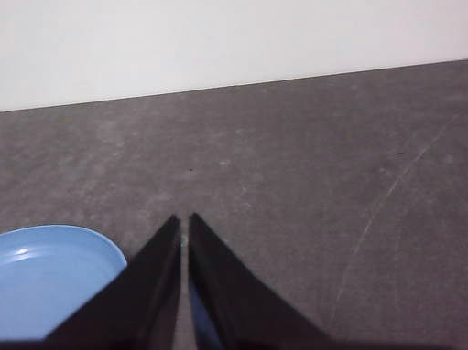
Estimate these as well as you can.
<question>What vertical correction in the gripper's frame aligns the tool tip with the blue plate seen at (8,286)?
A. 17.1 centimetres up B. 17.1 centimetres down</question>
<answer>B</answer>
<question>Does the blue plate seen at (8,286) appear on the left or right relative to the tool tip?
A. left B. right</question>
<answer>A</answer>
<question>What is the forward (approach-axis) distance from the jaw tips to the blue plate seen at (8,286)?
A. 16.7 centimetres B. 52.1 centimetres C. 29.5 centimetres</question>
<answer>A</answer>
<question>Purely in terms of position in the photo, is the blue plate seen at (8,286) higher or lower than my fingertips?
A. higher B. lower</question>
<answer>B</answer>
